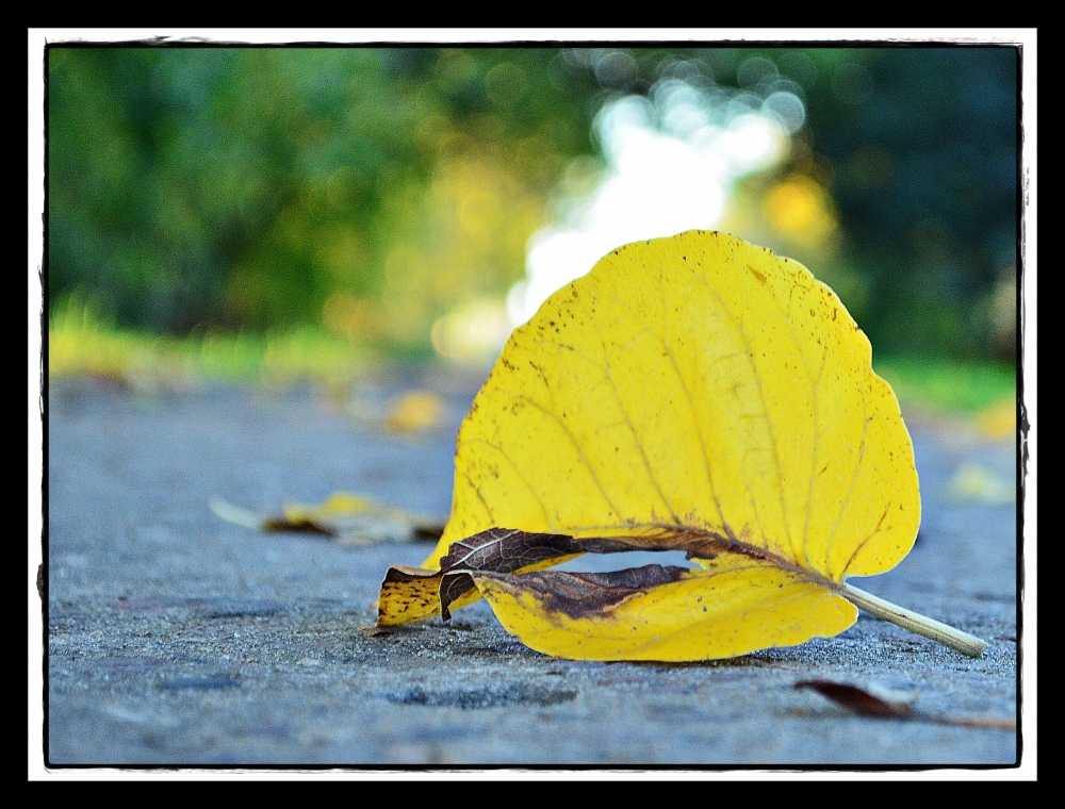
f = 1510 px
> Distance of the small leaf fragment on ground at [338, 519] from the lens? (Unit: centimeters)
38.1 cm
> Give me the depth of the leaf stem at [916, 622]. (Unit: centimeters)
23.9 cm
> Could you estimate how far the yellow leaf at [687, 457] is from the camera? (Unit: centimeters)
24.7 cm
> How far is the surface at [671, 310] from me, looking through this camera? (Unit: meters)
0.243 m
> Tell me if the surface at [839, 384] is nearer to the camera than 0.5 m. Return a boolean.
true
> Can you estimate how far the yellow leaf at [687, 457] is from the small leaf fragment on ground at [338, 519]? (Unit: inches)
6.1 in
